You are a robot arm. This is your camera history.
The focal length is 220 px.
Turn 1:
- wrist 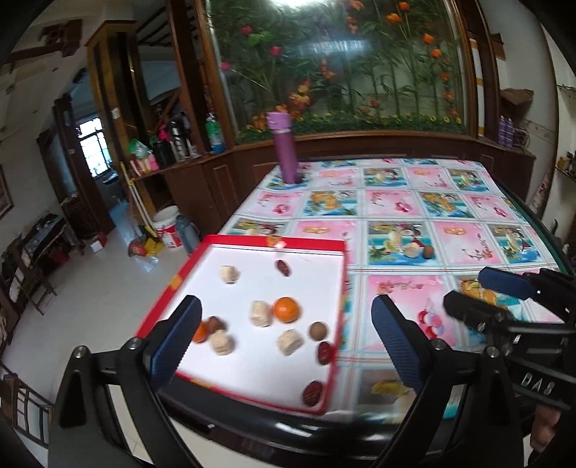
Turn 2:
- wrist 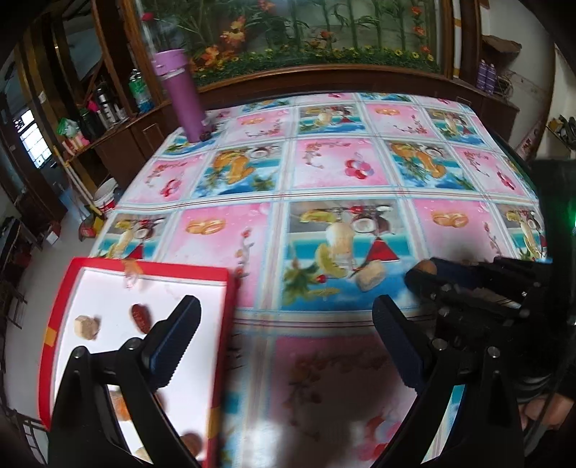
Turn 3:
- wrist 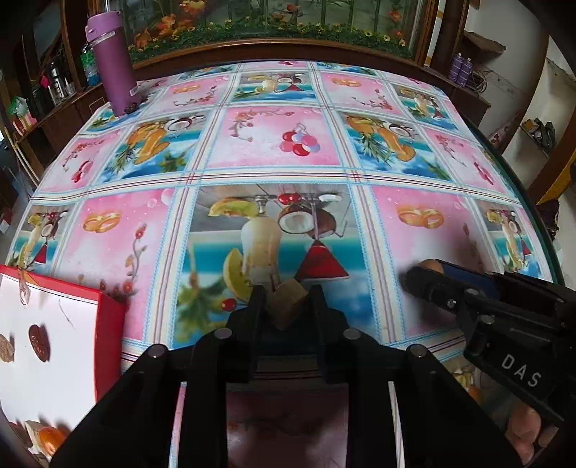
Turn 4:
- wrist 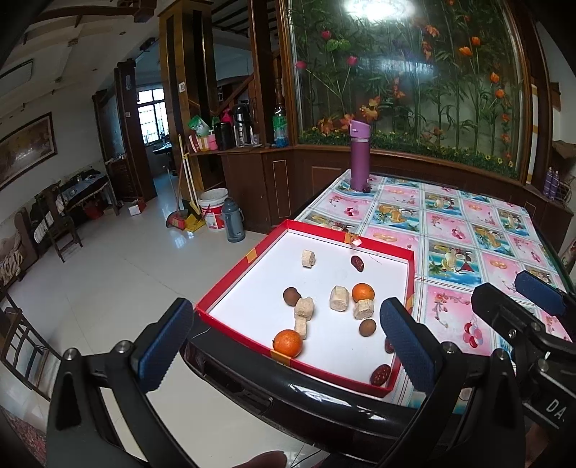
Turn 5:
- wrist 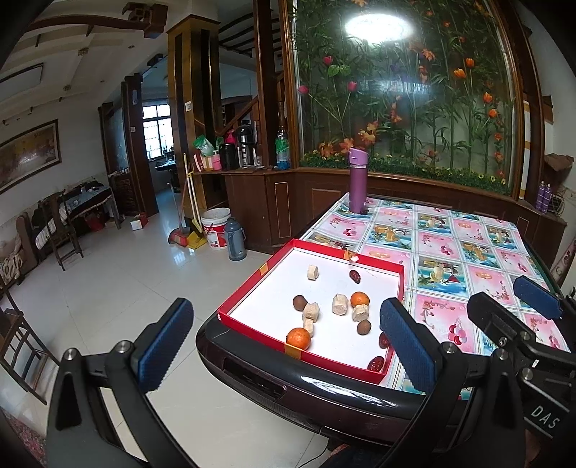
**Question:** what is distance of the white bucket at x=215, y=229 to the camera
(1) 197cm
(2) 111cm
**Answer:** 1

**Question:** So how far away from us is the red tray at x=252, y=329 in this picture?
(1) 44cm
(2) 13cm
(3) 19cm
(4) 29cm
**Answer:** 4

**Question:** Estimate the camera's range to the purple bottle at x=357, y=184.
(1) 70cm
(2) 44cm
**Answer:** 1

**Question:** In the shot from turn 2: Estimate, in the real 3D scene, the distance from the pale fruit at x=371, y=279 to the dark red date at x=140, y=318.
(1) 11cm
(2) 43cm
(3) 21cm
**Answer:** 3

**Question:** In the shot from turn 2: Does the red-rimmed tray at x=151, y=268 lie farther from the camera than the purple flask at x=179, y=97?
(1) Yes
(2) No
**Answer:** 2

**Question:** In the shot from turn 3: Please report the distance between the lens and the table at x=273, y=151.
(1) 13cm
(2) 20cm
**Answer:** 2

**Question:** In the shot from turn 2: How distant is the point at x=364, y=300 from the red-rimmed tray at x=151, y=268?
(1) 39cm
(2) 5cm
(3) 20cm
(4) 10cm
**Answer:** 3

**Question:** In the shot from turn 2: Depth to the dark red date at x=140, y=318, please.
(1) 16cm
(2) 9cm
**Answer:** 1

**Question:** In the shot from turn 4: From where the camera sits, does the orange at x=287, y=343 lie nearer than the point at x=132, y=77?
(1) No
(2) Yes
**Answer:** 2

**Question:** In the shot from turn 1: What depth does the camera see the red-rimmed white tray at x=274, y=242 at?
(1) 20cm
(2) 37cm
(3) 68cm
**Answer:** 2

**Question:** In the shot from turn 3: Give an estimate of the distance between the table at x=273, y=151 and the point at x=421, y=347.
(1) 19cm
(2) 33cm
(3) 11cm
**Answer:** 1

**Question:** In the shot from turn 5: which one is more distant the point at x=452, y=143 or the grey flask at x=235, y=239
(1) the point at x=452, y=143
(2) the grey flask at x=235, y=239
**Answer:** 2

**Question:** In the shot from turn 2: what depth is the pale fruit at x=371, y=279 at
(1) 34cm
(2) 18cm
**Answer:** 2

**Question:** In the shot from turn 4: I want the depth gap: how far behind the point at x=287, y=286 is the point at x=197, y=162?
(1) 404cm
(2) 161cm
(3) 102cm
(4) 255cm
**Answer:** 2

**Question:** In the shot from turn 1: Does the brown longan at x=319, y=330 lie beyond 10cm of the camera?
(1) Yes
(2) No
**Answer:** 1

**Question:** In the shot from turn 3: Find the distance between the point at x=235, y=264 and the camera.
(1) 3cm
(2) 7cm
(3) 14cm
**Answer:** 3

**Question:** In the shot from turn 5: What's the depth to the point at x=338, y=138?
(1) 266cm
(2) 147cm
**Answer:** 2

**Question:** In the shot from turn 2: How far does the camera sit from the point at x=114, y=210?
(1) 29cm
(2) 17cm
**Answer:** 1

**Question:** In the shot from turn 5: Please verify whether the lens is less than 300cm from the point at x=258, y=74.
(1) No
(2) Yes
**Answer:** 2

